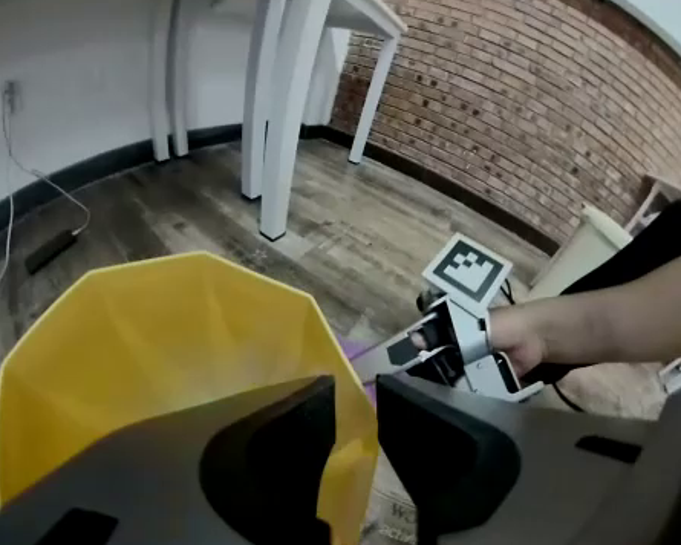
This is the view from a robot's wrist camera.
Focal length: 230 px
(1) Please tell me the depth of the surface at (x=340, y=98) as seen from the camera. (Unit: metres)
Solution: about 1.279 m
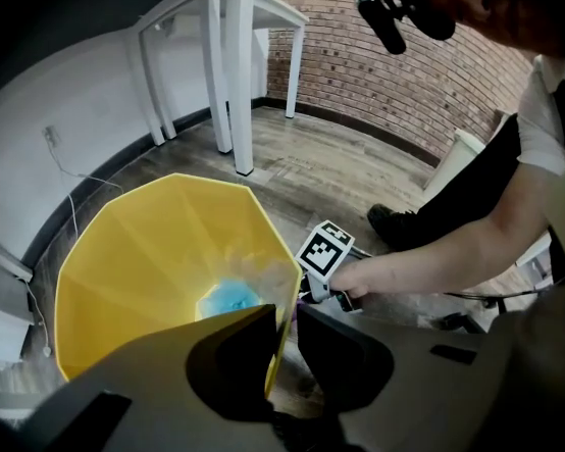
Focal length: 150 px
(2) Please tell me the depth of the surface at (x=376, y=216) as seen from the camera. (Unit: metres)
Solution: about 0.487 m
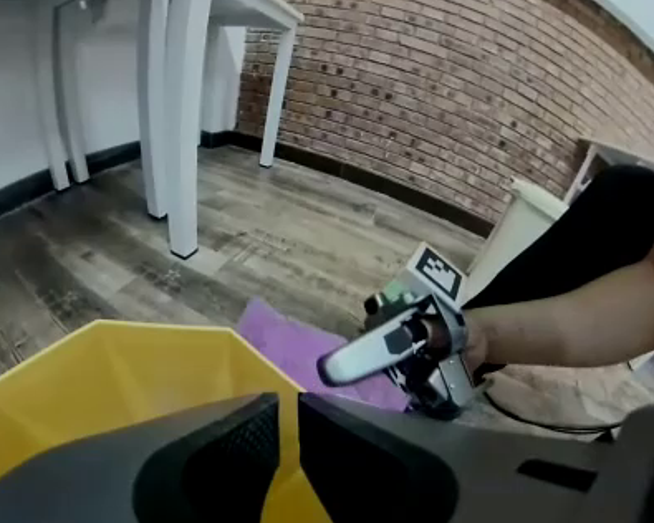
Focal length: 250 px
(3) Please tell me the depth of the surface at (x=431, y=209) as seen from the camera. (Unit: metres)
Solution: about 1.371 m
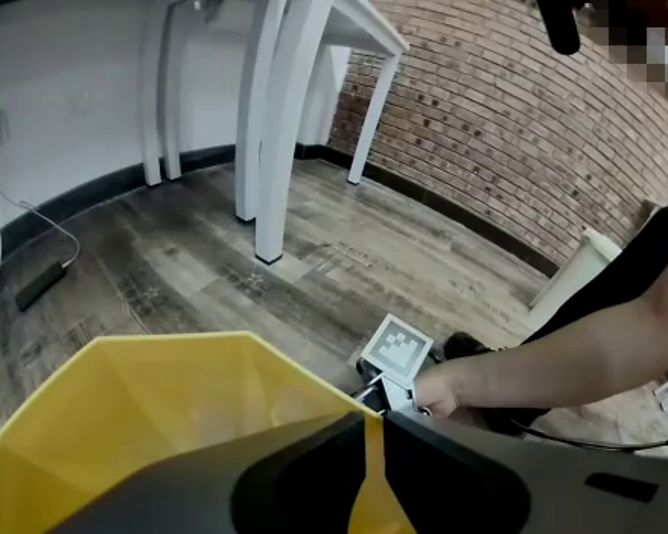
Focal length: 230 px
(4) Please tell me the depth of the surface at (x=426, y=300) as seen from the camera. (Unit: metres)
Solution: about 0.630 m
